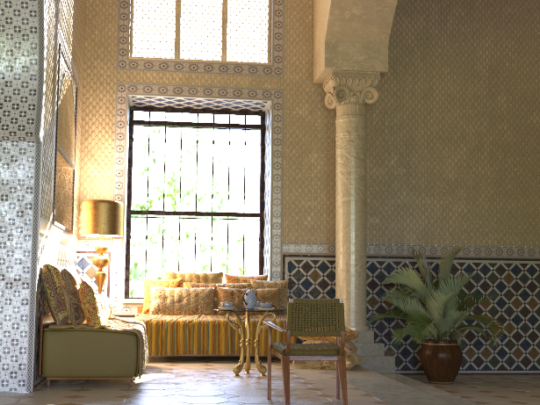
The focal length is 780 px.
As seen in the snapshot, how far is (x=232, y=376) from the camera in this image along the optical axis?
11.4m

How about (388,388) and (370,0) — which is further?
(370,0)

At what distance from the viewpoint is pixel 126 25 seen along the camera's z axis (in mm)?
15143

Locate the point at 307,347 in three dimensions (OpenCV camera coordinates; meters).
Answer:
(0.43, 1.66, 8.88)

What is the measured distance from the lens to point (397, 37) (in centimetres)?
1590

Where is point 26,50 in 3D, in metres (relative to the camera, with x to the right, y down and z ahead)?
(-3.08, -1.92, 9.81)

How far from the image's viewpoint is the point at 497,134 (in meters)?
16.0

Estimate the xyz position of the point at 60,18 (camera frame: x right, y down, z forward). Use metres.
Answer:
(-3.09, -2.70, 11.43)

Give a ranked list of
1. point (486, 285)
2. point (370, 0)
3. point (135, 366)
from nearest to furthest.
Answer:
1. point (135, 366)
2. point (370, 0)
3. point (486, 285)

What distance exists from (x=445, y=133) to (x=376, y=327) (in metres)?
4.14

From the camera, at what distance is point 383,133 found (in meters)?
15.7

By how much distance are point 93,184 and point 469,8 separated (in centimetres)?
845

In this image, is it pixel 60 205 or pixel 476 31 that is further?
pixel 476 31

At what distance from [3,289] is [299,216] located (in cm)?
695

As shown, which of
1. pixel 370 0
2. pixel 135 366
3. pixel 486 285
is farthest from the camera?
pixel 486 285

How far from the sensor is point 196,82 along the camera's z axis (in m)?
15.2

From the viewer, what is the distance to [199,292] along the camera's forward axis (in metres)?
14.1

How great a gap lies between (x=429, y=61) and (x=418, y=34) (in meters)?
0.60

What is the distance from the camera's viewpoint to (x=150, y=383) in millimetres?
10449

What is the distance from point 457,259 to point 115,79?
25.0ft

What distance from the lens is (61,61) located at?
1179 cm

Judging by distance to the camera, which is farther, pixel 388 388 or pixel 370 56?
pixel 370 56

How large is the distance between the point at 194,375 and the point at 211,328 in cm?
204
